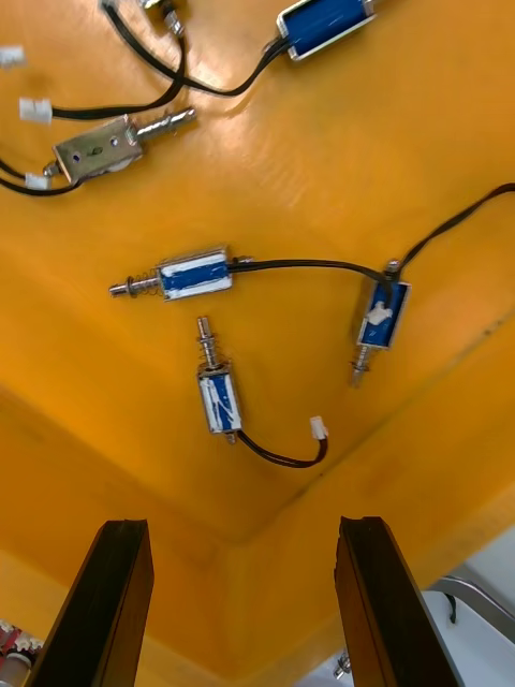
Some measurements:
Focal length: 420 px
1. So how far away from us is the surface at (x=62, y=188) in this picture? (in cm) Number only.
16.2
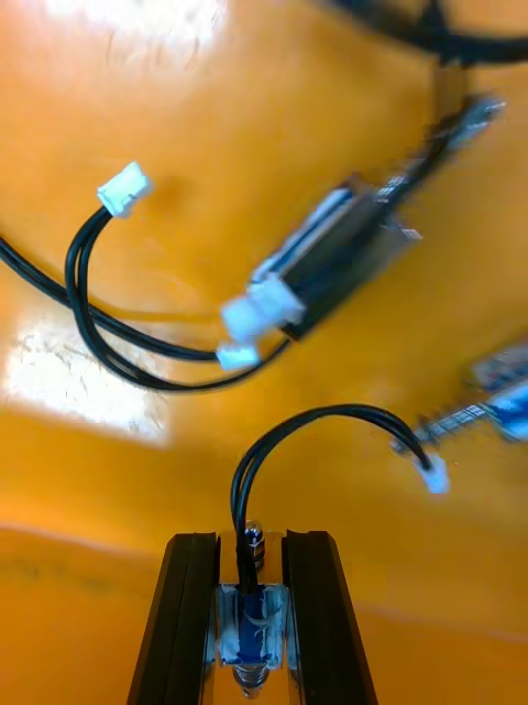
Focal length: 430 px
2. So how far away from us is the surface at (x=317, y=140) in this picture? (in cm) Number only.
8.2
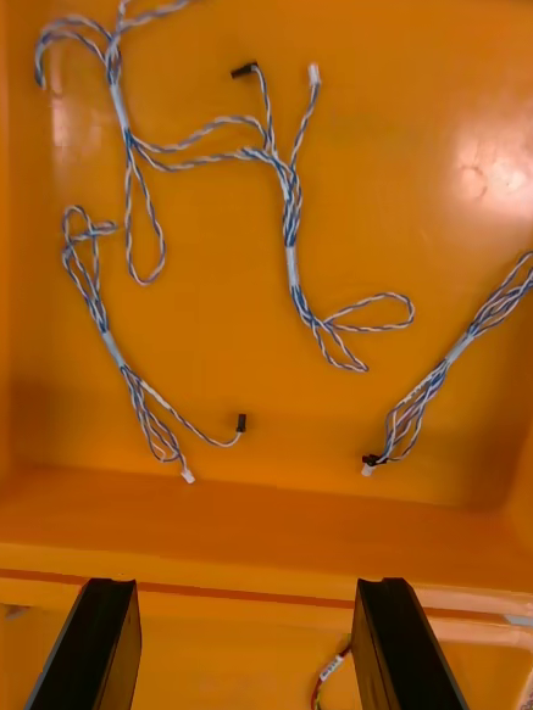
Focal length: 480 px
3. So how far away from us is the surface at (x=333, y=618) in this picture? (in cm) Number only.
23.9
